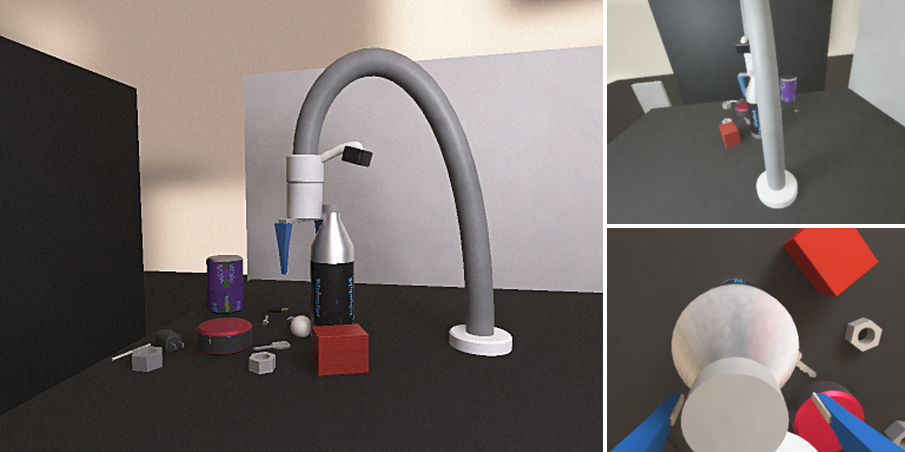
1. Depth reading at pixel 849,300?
28.5cm
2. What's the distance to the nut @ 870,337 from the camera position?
29.1cm
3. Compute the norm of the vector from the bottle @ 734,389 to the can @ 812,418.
24.3cm
